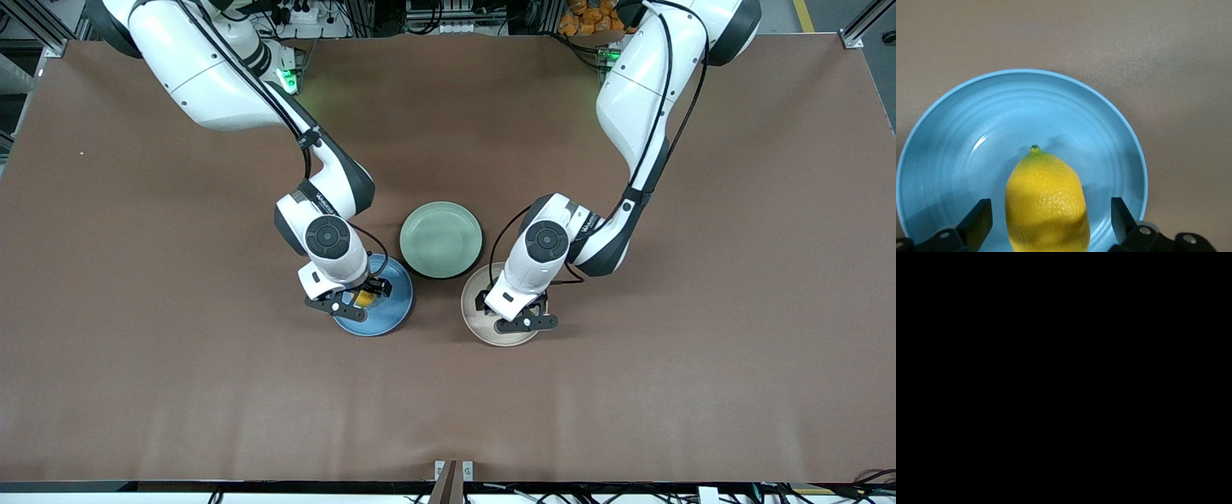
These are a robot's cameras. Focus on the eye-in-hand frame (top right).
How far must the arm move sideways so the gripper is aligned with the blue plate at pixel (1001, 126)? Should be 1.6 in left.
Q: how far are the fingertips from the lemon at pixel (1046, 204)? Distance is 1.6 in.
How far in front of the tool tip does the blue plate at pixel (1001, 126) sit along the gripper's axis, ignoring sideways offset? Roughly 0.3 in ahead of the tips.
